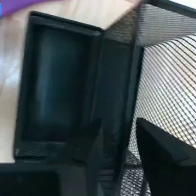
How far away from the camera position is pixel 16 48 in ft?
0.499

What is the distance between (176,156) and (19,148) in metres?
0.138

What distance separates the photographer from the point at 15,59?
153 millimetres

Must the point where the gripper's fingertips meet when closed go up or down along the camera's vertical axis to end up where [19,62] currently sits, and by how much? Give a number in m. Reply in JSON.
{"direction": "up", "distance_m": 0.049}

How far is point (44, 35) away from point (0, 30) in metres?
0.035

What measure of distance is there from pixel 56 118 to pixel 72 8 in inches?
3.98

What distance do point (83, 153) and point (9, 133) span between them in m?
0.123

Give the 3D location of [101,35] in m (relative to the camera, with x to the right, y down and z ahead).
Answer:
(0.004, -0.054, 0.152)

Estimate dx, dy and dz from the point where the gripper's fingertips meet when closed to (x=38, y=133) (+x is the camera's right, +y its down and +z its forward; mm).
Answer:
(-69, 14, 55)

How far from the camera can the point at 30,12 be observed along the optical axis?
0.145 metres

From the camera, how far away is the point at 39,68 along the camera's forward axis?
0.516 feet

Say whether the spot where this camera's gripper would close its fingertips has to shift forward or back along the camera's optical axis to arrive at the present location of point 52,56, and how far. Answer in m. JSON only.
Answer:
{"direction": "forward", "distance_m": 0.049}

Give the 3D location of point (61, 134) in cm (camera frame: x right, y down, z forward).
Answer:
(-3.4, 3.5, 16.8)

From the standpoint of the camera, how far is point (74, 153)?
0.063m

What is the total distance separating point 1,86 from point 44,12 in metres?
0.073

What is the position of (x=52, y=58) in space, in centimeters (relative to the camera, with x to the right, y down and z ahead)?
(-3.9, -3.5, 15.8)

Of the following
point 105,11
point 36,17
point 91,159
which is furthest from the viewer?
point 105,11

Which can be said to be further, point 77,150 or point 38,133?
point 38,133

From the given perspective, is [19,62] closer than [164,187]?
No

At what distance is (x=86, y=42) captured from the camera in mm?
159

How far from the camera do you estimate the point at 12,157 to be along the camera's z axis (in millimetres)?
164

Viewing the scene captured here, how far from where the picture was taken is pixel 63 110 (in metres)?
0.166

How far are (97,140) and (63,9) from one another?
130 millimetres

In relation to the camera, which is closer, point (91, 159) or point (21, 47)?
point (91, 159)

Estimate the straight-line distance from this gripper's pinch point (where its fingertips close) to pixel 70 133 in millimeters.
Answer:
75

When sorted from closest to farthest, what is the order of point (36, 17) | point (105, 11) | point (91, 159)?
point (91, 159), point (36, 17), point (105, 11)

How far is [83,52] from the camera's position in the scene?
161 mm
